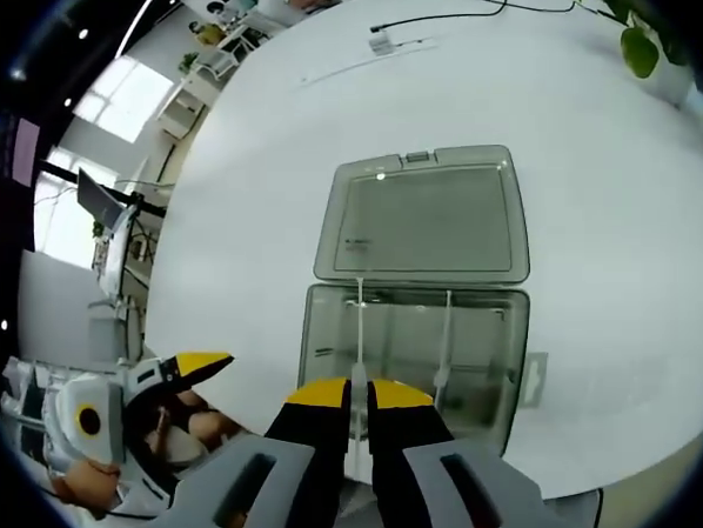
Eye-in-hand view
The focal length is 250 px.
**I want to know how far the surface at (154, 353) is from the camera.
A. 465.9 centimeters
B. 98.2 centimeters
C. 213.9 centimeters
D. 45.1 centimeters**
D.

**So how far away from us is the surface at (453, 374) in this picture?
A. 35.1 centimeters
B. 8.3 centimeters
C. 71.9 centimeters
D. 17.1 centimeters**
D.

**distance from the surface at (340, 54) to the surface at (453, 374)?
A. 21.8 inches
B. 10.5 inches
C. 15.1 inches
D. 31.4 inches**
A.

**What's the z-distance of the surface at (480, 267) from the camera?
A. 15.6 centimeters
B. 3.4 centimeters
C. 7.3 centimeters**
A.

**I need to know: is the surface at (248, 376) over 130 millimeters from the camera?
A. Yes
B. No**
A.

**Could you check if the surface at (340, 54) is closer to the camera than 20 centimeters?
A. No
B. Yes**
A.

